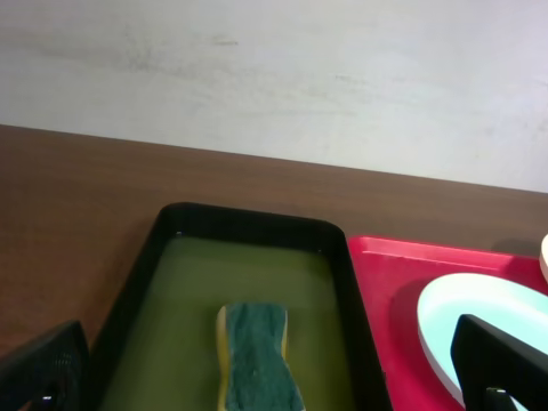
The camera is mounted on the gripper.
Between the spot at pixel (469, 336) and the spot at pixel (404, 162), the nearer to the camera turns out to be the spot at pixel (469, 336).
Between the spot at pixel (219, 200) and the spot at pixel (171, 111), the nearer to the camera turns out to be the spot at pixel (219, 200).
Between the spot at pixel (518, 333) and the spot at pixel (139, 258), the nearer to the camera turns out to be the spot at pixel (139, 258).
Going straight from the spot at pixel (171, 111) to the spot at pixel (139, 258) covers 0.348 meters.
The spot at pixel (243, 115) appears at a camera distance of 0.593 meters.
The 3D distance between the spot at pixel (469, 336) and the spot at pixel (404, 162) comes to 0.598 meters.
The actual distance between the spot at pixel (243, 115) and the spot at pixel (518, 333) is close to 0.457 meters.
